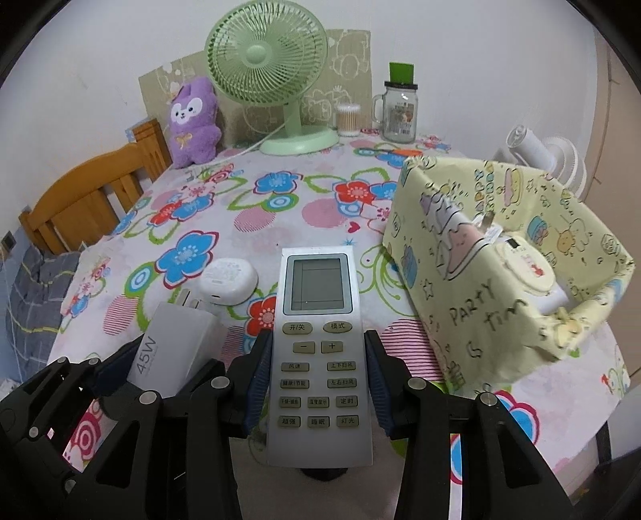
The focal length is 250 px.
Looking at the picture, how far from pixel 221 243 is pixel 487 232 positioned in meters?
0.265

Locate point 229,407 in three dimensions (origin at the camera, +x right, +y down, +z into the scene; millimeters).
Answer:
(-29, 43, 68)

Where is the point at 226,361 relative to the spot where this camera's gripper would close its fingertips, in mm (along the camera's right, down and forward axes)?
(-69, 29, 38)

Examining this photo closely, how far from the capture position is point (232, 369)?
85 mm

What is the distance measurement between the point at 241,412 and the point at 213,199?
34.5 centimetres

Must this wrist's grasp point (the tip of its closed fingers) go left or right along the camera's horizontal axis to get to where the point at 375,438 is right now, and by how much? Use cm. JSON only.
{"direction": "right", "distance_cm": 3.4}

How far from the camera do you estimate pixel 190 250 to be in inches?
10.26

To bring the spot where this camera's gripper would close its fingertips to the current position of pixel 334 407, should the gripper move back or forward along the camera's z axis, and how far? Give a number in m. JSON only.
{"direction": "back", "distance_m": 0.040}

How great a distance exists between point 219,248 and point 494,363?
0.264m

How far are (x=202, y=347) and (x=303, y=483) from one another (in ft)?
0.330

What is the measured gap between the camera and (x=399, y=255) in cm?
19.6

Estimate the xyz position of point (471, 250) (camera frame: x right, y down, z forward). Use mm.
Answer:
(70, -11, 97)

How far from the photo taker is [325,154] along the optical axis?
422 millimetres

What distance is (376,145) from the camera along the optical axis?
1.466ft

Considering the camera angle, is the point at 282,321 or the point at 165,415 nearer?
the point at 165,415

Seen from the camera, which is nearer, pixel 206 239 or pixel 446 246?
pixel 446 246

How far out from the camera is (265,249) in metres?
0.249

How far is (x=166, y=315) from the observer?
0.398ft

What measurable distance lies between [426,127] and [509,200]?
50.9 cm

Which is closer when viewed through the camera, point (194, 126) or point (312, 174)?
point (312, 174)

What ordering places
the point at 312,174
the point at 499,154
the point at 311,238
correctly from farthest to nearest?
the point at 499,154 → the point at 312,174 → the point at 311,238

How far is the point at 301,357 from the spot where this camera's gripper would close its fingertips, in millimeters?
26

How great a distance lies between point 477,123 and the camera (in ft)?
1.715

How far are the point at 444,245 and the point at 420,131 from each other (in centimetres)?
59.5

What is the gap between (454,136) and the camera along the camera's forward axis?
56.2cm

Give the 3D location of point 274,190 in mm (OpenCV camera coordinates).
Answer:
(-63, -120, 337)

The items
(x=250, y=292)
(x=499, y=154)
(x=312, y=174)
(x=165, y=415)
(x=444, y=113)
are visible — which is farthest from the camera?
(x=499, y=154)
